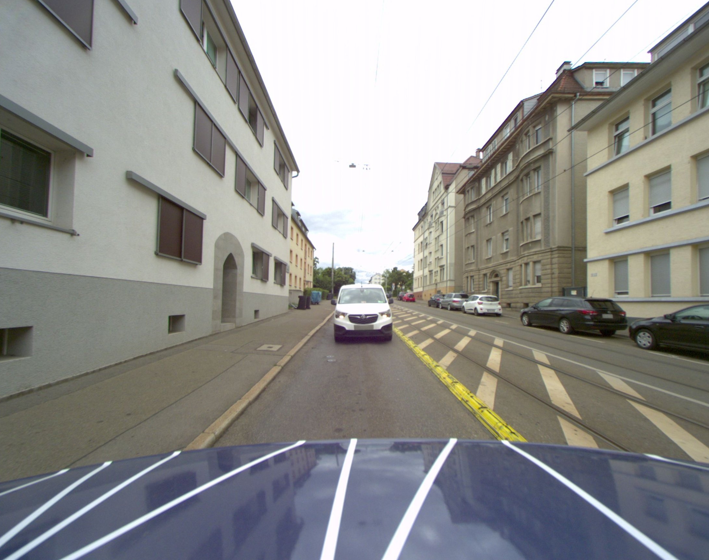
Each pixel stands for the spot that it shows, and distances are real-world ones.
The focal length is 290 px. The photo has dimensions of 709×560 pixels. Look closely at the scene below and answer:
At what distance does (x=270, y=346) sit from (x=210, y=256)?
3.13m

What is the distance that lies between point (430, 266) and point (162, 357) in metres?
44.0

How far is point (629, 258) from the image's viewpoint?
13.2 meters

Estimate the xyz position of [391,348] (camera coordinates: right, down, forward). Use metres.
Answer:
(1.06, 1.98, 8.47)

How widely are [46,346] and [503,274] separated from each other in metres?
27.2

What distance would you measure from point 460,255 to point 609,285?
24.9 metres

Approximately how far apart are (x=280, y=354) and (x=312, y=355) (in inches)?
31.8

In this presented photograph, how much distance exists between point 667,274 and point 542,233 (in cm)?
845

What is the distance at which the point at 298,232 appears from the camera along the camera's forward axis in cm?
3641

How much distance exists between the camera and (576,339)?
10425 millimetres

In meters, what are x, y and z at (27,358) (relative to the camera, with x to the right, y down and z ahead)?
(-4.20, 1.00, 3.74)

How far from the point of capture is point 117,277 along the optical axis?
17.2 feet

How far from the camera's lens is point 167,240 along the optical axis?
650 cm

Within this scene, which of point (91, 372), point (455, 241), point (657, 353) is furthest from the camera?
point (455, 241)

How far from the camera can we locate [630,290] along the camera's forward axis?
12923 millimetres

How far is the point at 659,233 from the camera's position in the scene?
38.8ft

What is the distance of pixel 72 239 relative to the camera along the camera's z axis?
14.4 ft

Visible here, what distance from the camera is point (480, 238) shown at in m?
30.1

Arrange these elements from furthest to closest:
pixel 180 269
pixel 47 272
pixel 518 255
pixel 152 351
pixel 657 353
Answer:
1. pixel 518 255
2. pixel 657 353
3. pixel 180 269
4. pixel 152 351
5. pixel 47 272

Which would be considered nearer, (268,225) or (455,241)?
(268,225)

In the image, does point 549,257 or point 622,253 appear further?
point 549,257

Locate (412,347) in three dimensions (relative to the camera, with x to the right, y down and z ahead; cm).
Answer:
(164, 191, 827)

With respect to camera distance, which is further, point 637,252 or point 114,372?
point 637,252
